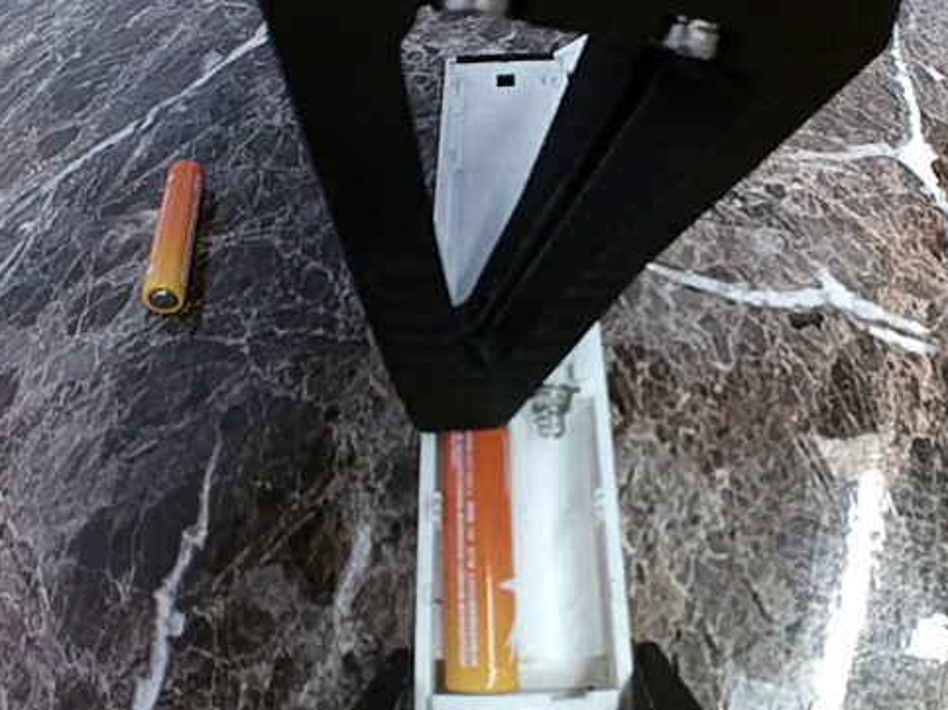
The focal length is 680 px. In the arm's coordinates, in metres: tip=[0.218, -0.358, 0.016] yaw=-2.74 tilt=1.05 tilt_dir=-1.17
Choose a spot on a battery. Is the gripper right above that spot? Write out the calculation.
Battery: pixel (166, 284)
Where the gripper would land: (526, 675)
Gap right in the picture ≈ -0.077 m
Gap up in the picture ≈ 0.076 m
Picture right, in the arm's axes = (cos(yaw), sin(yaw)) = (cos(-2.74), sin(-2.74)) = (-0.920, -0.391)
Picture up, in the arm's axes = (-sin(yaw), cos(yaw)) = (0.391, -0.920)
Move = gap right × picture right + gap up × picture up = -0.077 × (-0.920, -0.391) + 0.076 × (0.391, -0.920) = (0.101, -0.040) m
New position = tip + move = (0.218, -0.358) + (0.101, -0.040) = (0.319, -0.398) m
Length of the move = √(0.101² + (-0.040)²) = 0.109 m
Lined up (within 0.02 m)? 0.109 ≥ 0.02, so no
